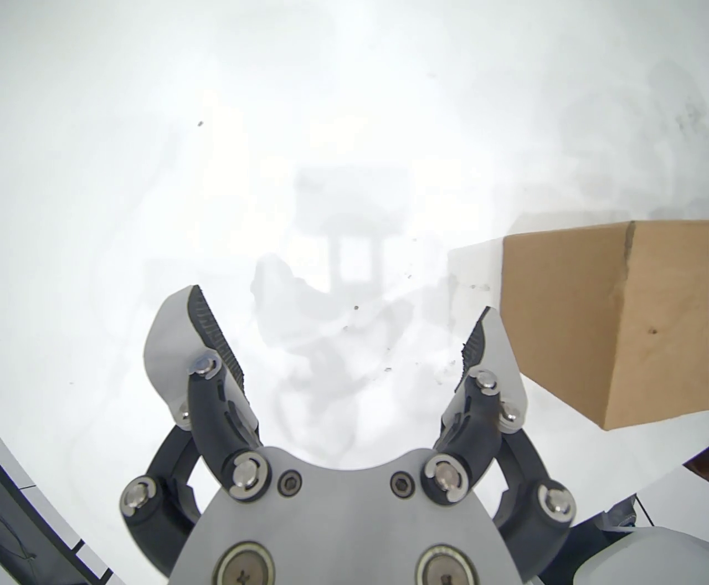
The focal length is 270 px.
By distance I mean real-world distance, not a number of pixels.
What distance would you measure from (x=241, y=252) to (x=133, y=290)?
0.249 ft

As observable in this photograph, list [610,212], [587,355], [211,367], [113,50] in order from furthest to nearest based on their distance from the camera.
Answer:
[610,212] > [113,50] > [587,355] > [211,367]

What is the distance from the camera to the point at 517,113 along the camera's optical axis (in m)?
0.149

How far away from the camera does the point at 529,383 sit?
0.180 meters

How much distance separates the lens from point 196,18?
0.446ft

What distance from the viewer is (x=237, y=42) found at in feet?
0.457

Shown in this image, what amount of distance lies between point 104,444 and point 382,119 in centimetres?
29.6

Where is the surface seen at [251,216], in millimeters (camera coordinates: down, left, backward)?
(-49, 55, -158)

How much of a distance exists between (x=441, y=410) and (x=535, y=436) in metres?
0.078

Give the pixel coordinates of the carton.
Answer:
[604, 316]

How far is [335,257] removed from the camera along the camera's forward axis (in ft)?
0.536

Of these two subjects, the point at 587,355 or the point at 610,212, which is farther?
the point at 610,212

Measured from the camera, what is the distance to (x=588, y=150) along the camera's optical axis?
15.3cm

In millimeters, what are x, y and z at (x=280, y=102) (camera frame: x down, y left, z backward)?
(-111, 36, -146)

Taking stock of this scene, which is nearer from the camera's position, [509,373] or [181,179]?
[509,373]

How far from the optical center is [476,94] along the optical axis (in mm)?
147

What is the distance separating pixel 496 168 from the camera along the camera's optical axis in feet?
0.508

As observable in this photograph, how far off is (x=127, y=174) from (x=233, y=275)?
87 mm
